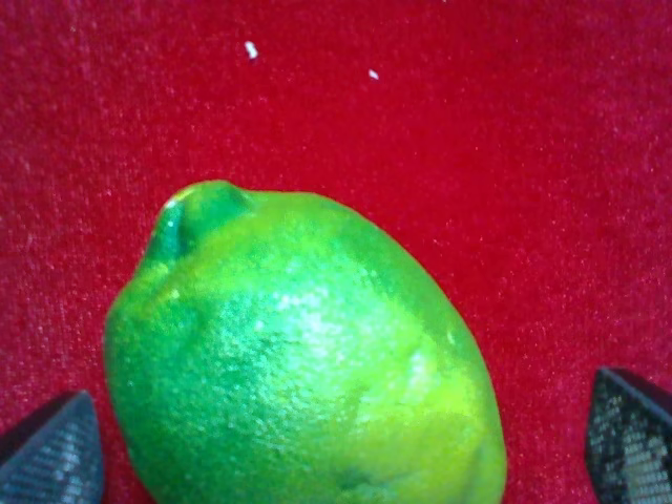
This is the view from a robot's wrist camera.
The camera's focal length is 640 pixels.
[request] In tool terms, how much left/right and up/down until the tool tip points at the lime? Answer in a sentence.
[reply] To aim the arm at the lime, jog it 0.8cm to the left and 2.6cm up.
